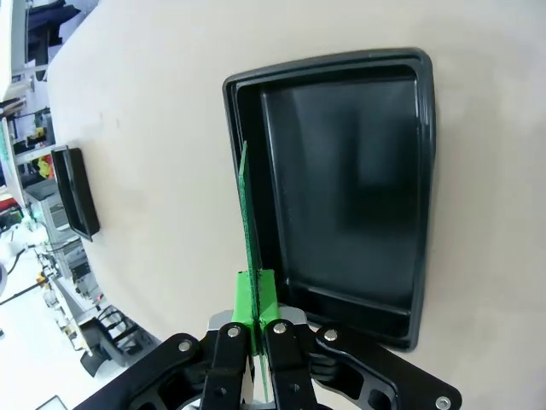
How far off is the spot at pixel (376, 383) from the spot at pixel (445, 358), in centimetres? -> 17.1 centimetres
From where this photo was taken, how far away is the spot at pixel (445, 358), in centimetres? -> 20.1 centimetres
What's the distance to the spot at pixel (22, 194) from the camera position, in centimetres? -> 150.6 centimetres
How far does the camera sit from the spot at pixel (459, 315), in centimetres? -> 18.5 centimetres
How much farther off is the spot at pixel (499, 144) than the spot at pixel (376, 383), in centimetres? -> 5.6 centimetres
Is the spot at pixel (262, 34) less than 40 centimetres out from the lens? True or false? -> True
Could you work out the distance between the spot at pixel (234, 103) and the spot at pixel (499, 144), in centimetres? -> 17.3 centimetres
